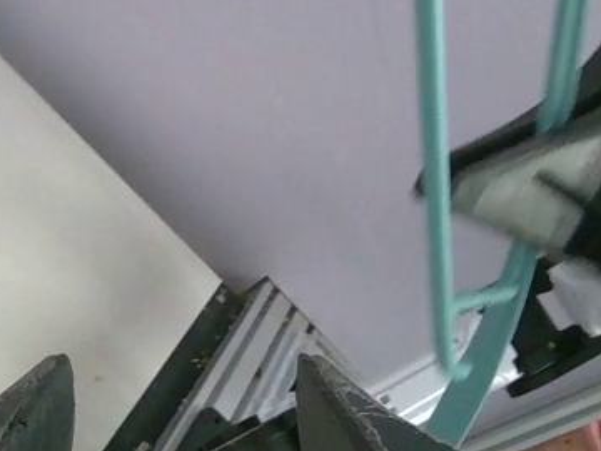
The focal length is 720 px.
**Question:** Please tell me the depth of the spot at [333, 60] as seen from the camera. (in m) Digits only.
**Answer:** 0.695

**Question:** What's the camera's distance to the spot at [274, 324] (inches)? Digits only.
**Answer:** 31.2

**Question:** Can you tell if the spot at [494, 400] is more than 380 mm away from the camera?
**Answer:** Yes.

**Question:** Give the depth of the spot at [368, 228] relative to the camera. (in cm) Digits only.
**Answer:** 76.7

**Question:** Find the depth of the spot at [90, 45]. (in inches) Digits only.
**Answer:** 29.4

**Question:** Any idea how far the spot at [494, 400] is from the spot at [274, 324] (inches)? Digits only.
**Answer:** 10.0

